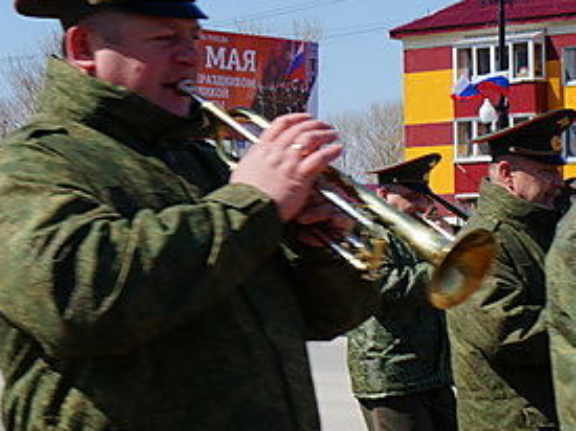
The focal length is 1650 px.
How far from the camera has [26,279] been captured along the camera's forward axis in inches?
125

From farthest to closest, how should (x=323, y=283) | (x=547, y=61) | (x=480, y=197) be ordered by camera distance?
(x=547, y=61) > (x=480, y=197) > (x=323, y=283)

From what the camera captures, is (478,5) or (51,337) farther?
(478,5)

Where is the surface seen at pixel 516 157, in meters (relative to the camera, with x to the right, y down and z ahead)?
(0.92, -0.23, 6.76)

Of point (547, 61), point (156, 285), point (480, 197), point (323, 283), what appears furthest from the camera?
point (547, 61)

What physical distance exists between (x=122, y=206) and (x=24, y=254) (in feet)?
0.92

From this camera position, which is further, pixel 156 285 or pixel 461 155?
pixel 461 155

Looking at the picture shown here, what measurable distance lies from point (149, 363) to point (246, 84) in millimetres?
32953

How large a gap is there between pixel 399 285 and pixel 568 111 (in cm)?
107

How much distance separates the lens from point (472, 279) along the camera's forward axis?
343 centimetres

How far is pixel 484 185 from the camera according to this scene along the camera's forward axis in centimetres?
681

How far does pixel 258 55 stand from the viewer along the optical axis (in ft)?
119

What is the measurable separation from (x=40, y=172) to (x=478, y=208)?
3.82 m

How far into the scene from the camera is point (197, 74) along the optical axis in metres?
3.68

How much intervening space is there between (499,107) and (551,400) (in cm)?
2298

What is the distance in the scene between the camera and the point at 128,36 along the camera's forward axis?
3567 millimetres

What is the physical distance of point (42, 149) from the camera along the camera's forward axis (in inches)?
134

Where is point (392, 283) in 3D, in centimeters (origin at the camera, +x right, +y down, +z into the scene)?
(45, 29, 707)

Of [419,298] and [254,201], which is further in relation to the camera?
[419,298]

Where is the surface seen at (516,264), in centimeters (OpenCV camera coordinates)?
(90, 19, 654)

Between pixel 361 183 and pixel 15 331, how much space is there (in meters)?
0.82

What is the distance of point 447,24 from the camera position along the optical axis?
195 ft

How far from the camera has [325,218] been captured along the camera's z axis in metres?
3.55
